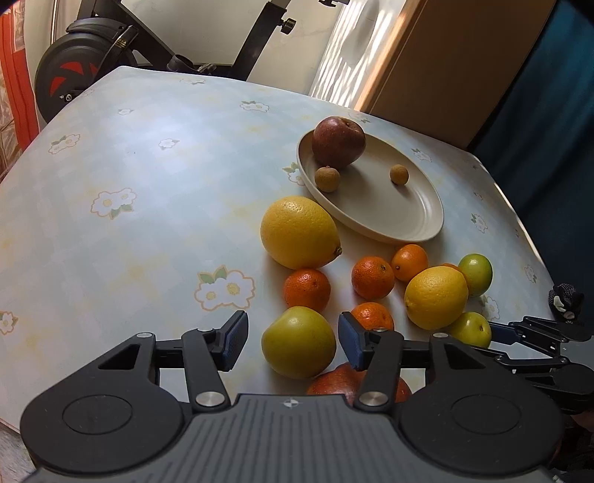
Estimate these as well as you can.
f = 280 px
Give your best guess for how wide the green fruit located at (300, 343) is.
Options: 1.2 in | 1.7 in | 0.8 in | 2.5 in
1.7 in
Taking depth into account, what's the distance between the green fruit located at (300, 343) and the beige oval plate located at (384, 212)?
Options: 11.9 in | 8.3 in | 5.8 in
8.3 in
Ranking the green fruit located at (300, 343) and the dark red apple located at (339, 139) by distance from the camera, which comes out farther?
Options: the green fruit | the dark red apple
the dark red apple
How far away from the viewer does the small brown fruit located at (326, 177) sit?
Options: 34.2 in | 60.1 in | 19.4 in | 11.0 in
11.0 in
